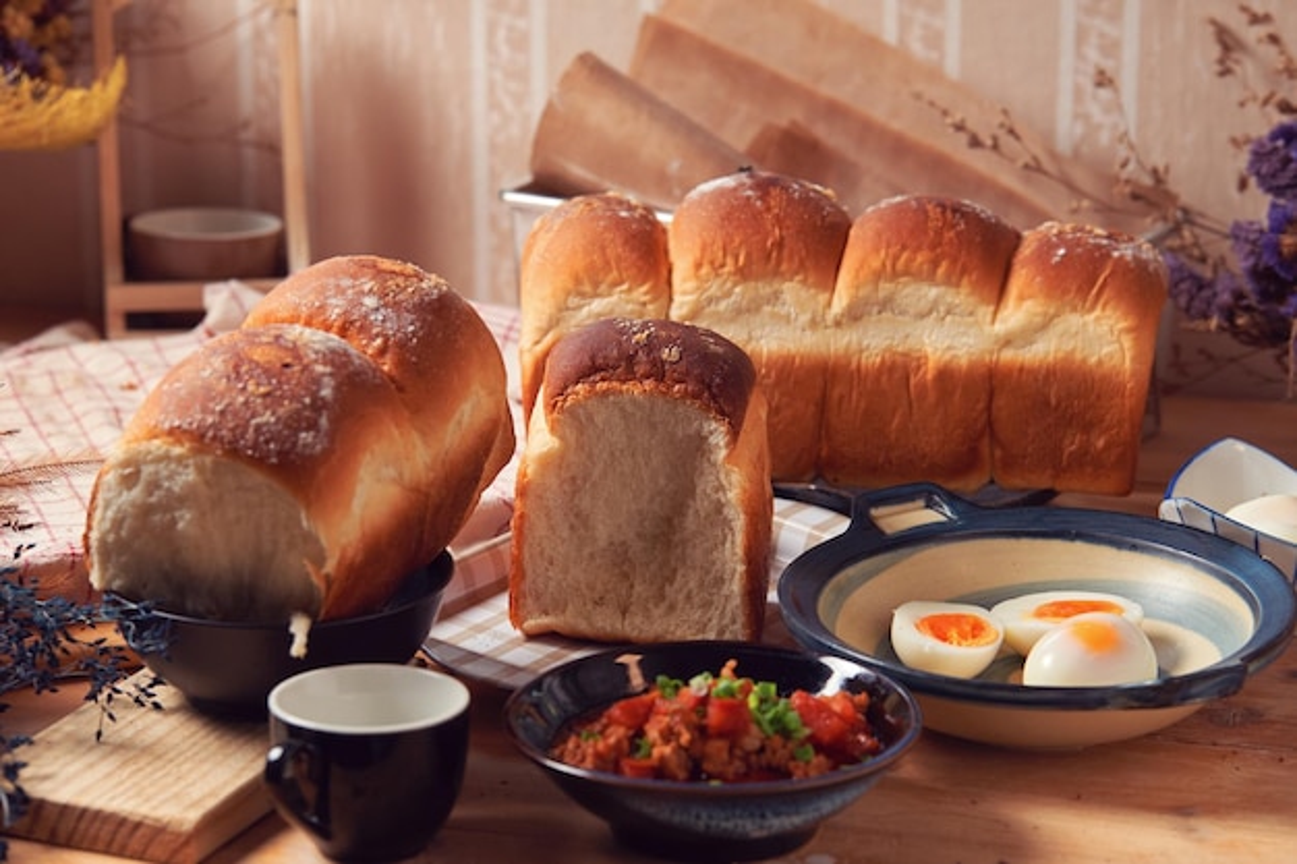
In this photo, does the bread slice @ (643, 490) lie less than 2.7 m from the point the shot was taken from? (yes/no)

yes

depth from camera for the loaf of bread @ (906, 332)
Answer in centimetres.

132.9 cm

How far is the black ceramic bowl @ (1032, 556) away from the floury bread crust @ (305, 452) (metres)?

0.330 m

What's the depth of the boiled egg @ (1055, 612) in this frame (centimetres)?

114.1 cm

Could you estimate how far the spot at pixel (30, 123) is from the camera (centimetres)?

160.4 cm

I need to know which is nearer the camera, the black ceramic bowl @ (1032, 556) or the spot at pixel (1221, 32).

the black ceramic bowl @ (1032, 556)

